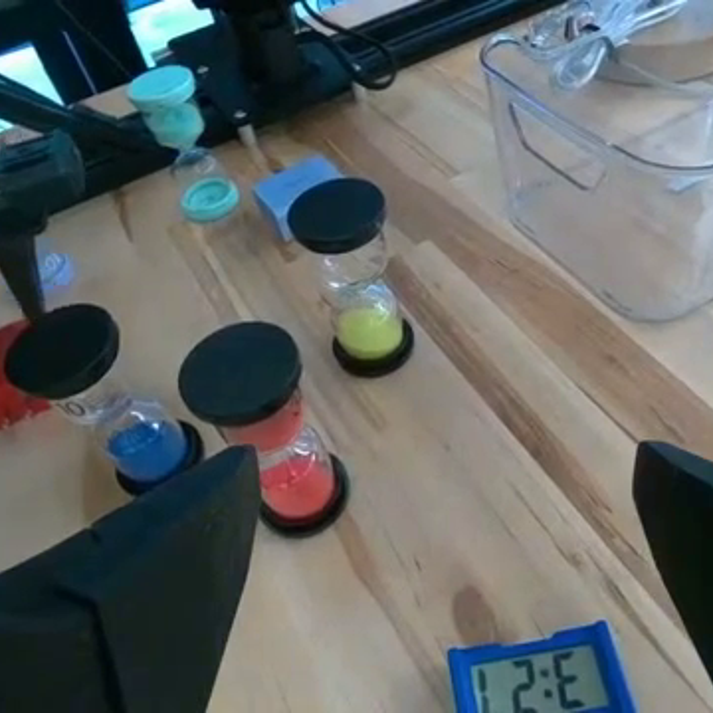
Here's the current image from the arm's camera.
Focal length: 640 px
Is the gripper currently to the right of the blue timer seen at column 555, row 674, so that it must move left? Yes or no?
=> No.
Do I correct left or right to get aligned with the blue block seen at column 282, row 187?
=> Left.
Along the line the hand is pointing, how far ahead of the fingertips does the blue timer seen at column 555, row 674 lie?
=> 3.3 in.
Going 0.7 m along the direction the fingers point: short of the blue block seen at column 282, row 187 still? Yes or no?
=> No.
